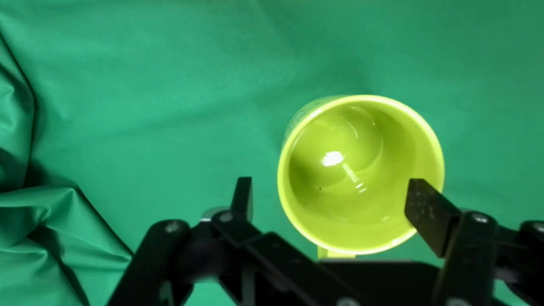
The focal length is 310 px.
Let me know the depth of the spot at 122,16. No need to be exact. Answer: 24 centimetres
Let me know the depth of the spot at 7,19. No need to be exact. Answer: 24 centimetres
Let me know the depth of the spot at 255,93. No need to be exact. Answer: 25 centimetres
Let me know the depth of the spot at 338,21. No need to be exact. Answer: 23 centimetres
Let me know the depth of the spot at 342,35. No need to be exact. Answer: 24 centimetres
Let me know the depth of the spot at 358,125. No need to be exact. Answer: 23 centimetres
